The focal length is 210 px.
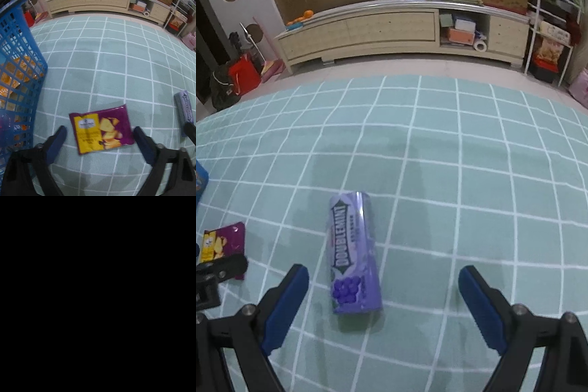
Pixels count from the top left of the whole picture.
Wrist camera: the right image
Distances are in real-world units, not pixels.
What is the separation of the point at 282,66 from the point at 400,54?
112.1 centimetres

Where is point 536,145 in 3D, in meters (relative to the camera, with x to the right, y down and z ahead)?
(0.149, -0.055, 0.171)

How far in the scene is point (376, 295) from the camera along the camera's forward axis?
11.4 centimetres

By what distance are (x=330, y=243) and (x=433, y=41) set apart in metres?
1.395

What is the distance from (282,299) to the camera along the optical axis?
0.238 feet

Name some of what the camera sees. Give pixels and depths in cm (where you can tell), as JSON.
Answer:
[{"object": "long low cabinet", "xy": [382, 32]}, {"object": "purple Doublemint gum pack", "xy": [354, 251], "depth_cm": 12.3}, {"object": "red bag", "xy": [243, 73], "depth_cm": 118.4}]

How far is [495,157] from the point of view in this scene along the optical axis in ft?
0.551

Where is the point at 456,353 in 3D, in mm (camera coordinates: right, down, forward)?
(43, 100, 99)

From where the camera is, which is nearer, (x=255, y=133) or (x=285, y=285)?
(x=285, y=285)

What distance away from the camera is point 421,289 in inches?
4.88

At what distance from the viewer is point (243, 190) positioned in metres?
0.188

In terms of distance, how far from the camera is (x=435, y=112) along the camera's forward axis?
8.01 inches

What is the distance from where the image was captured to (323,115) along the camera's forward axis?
22.4 cm

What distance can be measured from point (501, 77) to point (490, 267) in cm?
129.8

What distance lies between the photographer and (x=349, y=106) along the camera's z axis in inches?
8.87

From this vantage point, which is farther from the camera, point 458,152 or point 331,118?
point 331,118

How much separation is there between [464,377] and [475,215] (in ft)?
0.387

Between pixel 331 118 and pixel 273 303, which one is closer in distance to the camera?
pixel 273 303
